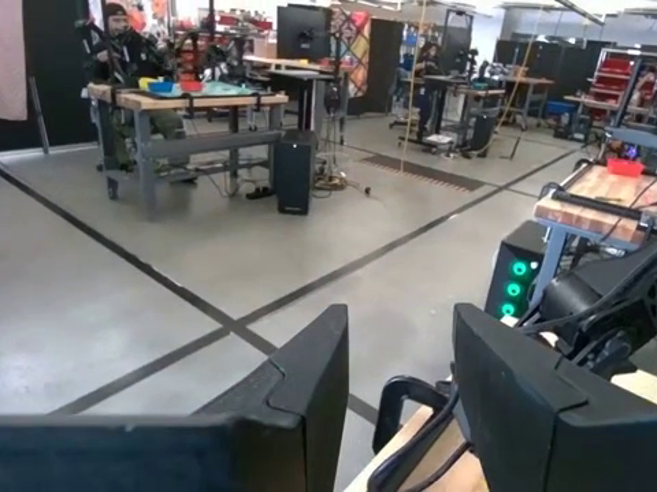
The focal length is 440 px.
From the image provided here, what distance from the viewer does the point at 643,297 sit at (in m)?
0.321

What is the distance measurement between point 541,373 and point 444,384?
0.609 metres

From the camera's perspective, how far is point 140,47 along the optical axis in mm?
3463

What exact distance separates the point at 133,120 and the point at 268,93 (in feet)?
3.386

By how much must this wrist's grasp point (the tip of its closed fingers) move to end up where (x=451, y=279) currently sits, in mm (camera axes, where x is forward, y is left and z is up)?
(2740, -786, -200)

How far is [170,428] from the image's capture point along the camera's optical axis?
3.6 cm

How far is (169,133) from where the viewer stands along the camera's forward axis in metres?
3.432

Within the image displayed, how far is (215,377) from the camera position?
1.894 meters

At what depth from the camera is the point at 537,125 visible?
6.021m

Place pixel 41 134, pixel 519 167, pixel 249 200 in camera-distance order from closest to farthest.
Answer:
pixel 249 200 < pixel 41 134 < pixel 519 167

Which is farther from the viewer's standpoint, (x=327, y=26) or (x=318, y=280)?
(x=327, y=26)

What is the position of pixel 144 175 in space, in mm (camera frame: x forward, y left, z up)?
(3326, 1325, 510)

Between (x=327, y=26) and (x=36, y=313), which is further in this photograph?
(x=327, y=26)

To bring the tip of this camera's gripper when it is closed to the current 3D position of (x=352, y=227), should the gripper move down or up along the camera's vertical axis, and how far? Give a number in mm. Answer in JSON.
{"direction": "up", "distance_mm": 166}

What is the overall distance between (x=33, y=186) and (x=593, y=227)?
413.6 cm

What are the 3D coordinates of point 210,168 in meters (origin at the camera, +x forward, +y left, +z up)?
(3.753, 0.967, 0.638)

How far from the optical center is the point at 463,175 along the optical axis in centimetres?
521.1

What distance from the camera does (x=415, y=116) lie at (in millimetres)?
6134

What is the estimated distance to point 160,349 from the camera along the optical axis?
6.715 ft

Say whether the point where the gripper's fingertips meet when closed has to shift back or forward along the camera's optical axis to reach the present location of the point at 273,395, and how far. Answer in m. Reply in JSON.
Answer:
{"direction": "back", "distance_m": 0.045}

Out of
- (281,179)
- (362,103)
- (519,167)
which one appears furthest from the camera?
(362,103)

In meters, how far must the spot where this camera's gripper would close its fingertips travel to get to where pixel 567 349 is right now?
0.305

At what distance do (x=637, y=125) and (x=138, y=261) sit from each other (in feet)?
10.355

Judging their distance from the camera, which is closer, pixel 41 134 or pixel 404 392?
pixel 404 392

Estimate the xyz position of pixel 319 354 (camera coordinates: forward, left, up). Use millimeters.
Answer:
(77, 1, -19)

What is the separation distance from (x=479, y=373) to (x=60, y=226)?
3590 millimetres

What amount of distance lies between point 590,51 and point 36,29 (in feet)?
20.053
